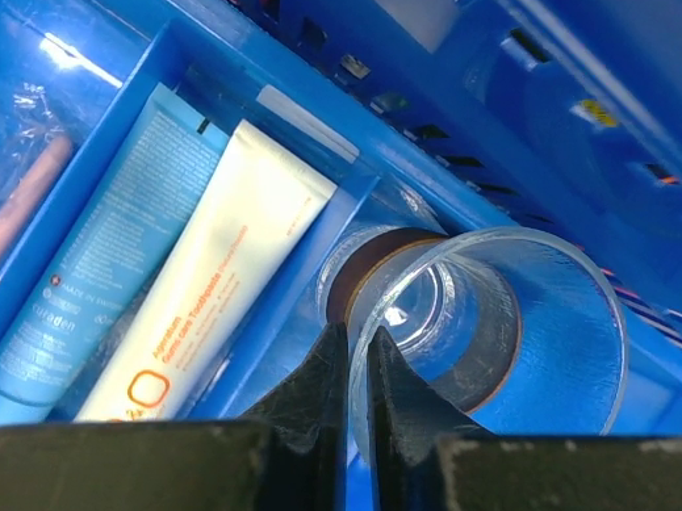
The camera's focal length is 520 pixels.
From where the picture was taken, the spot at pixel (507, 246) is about 14.8 centimetres away.
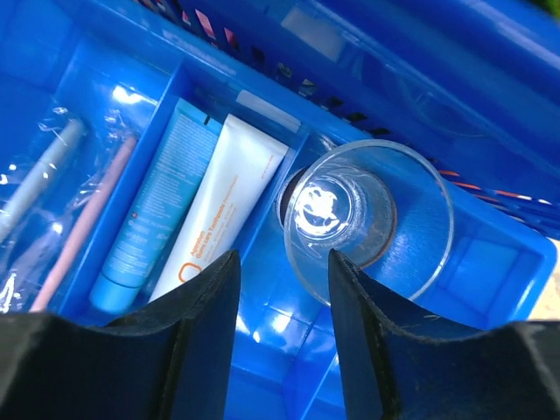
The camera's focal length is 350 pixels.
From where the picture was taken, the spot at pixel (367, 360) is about 7.4 centimetres away.
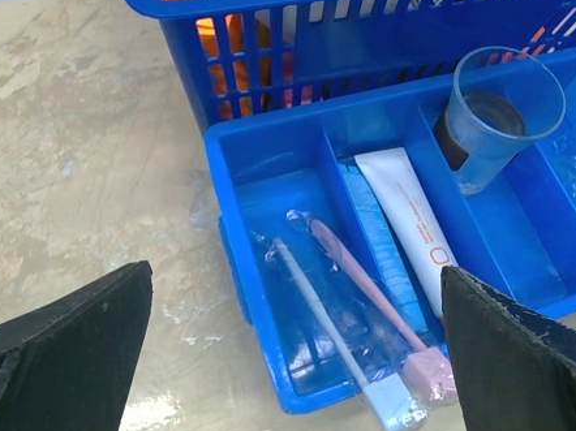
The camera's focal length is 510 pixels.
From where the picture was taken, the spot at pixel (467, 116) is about 34.1 centimetres away.
